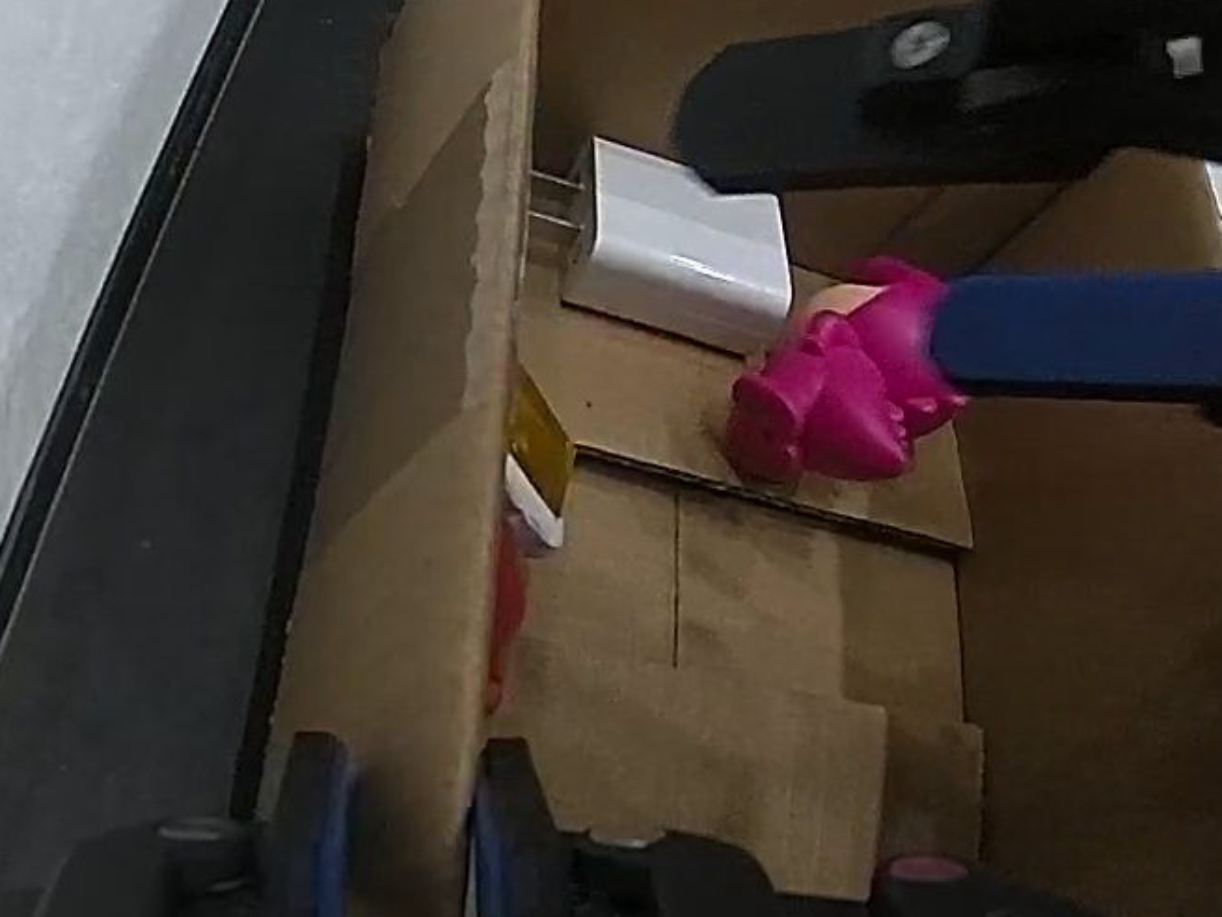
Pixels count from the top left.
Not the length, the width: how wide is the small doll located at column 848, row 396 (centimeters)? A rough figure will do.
3 centimeters.
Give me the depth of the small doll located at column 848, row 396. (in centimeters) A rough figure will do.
25 centimeters.
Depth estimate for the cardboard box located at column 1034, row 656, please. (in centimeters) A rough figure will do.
25 centimeters.
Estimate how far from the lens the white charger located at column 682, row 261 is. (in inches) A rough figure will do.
11 inches.
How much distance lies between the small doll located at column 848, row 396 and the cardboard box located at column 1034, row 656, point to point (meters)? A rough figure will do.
0.06 meters.
